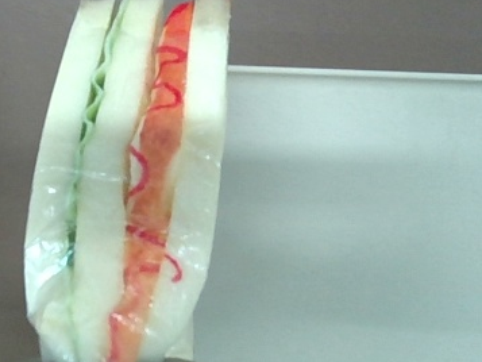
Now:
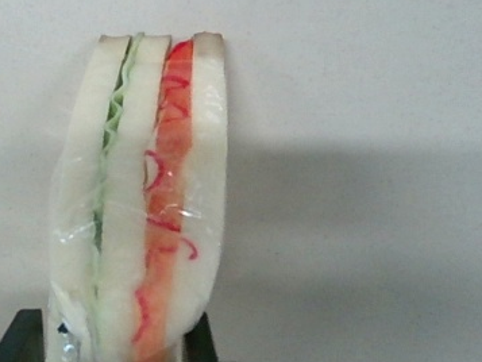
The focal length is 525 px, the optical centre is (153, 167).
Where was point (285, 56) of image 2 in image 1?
[478, 178]
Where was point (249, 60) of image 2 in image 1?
[454, 180]
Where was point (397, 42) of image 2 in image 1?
out of view
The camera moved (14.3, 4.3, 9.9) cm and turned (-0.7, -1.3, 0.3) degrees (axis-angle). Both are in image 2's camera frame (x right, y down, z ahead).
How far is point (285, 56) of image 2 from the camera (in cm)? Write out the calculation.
Same point in image 1: (478, 178)
Lens distortion: small
With the camera's turn undone = (478, 178) rotated by (0.7, 1.3, -0.3) degrees = (495, 170)
Shift in x = 495 − 285 = 210 px
Pixels from centre = 495 − 153 = 342 px
Depth = (focal length × move right − pixels from centre × move ahead) ÷ shift = (525 × 14.3 − 342 × 9.9) ÷ 210 = (7507.5 − 3385.8) ÷ 210 = 4121.7 ÷ 210 = 19.6 cm
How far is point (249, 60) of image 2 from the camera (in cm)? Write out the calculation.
Same point in image 1: (454, 180)
Lens distortion: small
With the camera's turn undone = (454, 180) rotated by (0.7, 1.3, -0.3) degrees = (470, 172)
Shift in x = 470 − 249 = 221 px
Pixels from centre = 470 − 153 = 317 px
Depth = (focal length × move right − pixels from centre × move ahead) ÷ shift = (525 × 14.3 − 317 × 9.9) ÷ 221 = (7507.5 − 3138.3) ÷ 221 = 4369.2 ÷ 221 = 19.8 cm
